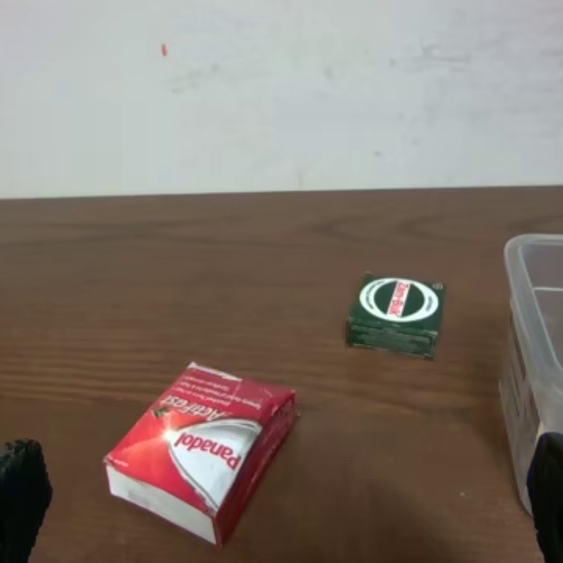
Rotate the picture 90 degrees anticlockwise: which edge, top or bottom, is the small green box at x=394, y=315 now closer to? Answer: Top
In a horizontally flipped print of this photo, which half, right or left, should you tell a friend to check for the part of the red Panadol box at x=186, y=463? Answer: Right
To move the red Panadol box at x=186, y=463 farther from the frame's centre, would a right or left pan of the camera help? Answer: Right
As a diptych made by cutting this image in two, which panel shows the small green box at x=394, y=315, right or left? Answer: Right
